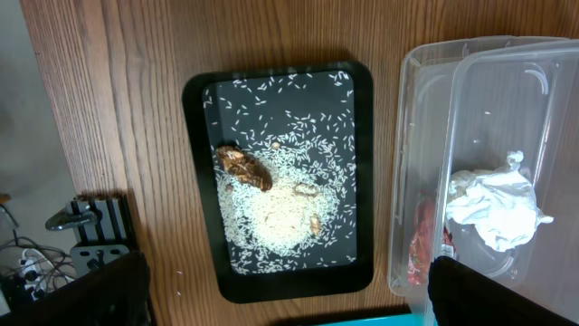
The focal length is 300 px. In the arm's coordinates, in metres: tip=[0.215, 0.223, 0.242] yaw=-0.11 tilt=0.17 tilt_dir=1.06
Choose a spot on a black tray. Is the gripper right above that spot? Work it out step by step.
Black tray: pixel (308, 282)
Going straight down, the gripper lands at: (275, 129)
Error right in the image: about 0.044 m
Error up in the image: about -0.206 m
Image right, in the arm's axes = (cos(yaw), sin(yaw)) = (cos(-0.11), sin(-0.11)) = (0.994, -0.110)
Image up, in the arm's axes = (-sin(yaw), cos(yaw)) = (0.110, 0.994)
Move = error right * image right + error up * image up = 0.044 * (0.994, -0.110) + (-0.206) * (0.110, 0.994) = (0.021, -0.210) m
New position = tip + move = (0.215, 0.223) + (0.021, -0.210) = (0.236, 0.013) m
Length of the move = sqrt(0.021^2 + (-0.210)^2) = 0.211 m
Lined up (within 0.02 m)? 0.211 >= 0.02, so no
